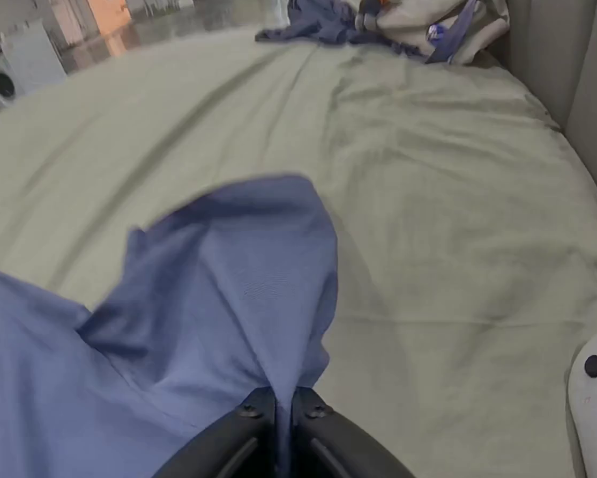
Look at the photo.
Prompt: How far is point (57, 191) from where the picture was taken?
A. 0.310 m
B. 0.174 m
Response: A.

Prompt: Guess how far point (250, 112) is from the lens.
A. 0.346 m
B. 0.552 m
C. 0.880 m
D. 1.403 m
Response: A.

Prompt: Camera-to-point (201, 317) range?
A. 0.337 m
B. 0.169 m
Response: B.

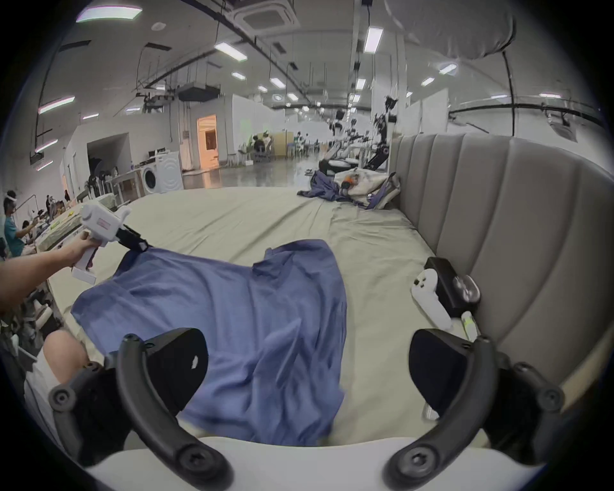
Prompt: How far is point (201, 178) from where the picture was taken?
A. 17.052 m
B. 4.459 m
C. 33.347 m
D. 8.720 m
Response: B.

Prompt: Guess how far point (315, 215) is from the lens.
A. 1.875 m
B. 1.114 m
C. 0.662 m
D. 3.156 m
Response: C.

Prompt: Camera-to-point (327, 217) range?
A. 1.067 m
B. 0.649 m
Response: B.

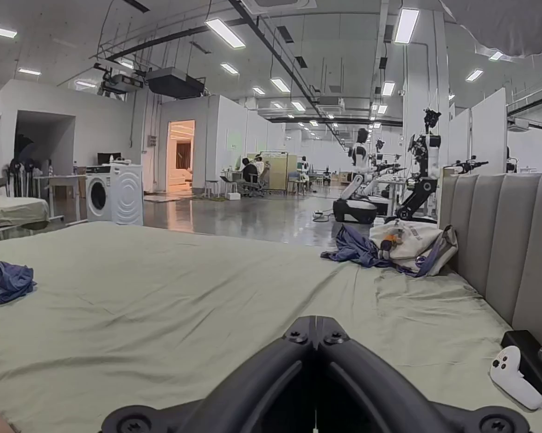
Prompt: How far is point (444, 57) from where the picture was taken?
A. 4.583 m
B. 3.035 m
Response: A.

Prompt: Guess how far point (253, 351) is from the lens.
A. 0.437 m
B. 0.221 m
Response: A.

Prompt: Camera-to-point (227, 266) range?
A. 1.669 m
B. 3.143 m
C. 0.886 m
Response: C.

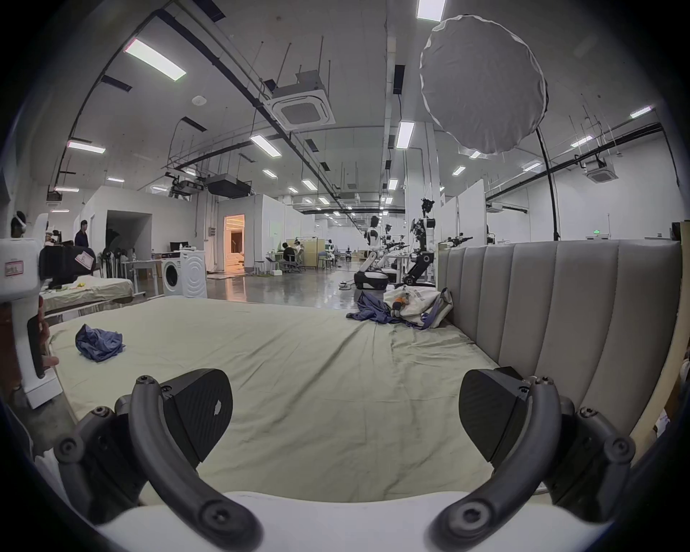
Prompt: How far is point (180, 270) from where the picture was taken?
A. 2.437 m
B. 1.698 m
Response: A.

Prompt: Guess how far point (349, 224) is from the lens.
A. 4.946 m
B. 3.205 m
C. 2.077 m
D. 7.631 m
Response: D.

Prompt: Camera-to-point (328, 356) range?
A. 0.303 m
B. 0.596 m
Response: B.

